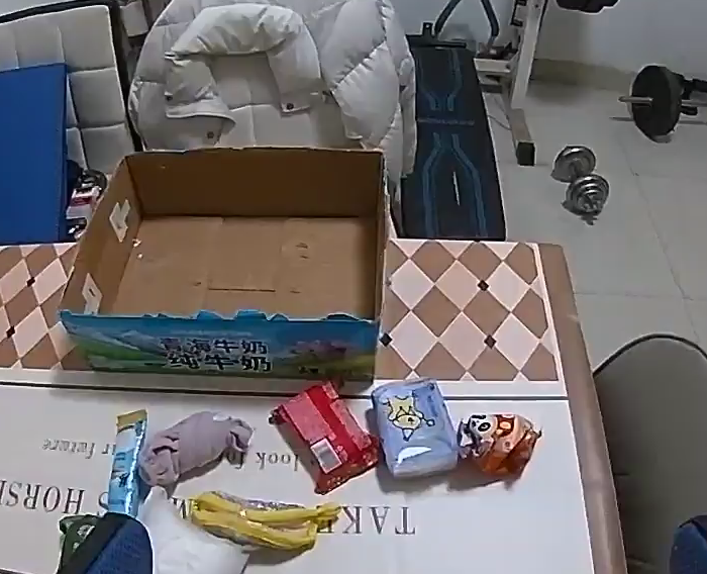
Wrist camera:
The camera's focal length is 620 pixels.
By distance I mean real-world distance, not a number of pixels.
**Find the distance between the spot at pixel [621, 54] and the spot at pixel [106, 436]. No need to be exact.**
2.49 m

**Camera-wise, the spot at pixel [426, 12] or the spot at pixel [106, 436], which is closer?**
the spot at pixel [106, 436]

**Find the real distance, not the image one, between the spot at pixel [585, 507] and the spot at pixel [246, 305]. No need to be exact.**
0.43 m

